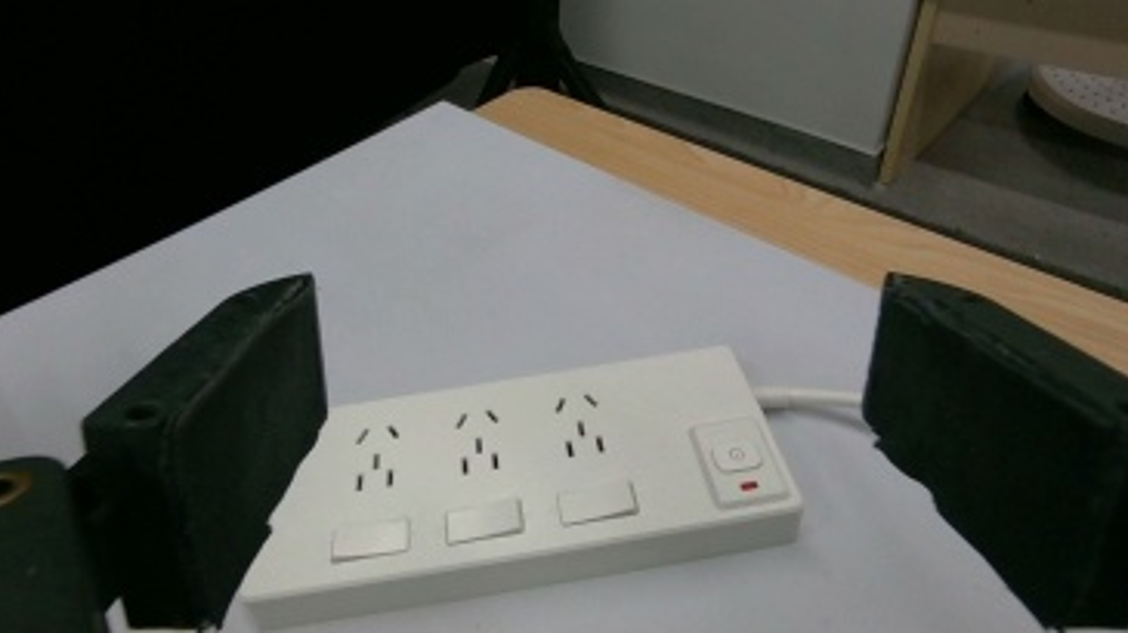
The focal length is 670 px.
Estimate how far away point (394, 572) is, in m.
0.247
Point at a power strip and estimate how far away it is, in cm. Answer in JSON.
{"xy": [604, 470], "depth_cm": 26.9}
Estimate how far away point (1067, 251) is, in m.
1.234
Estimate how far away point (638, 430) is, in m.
0.283
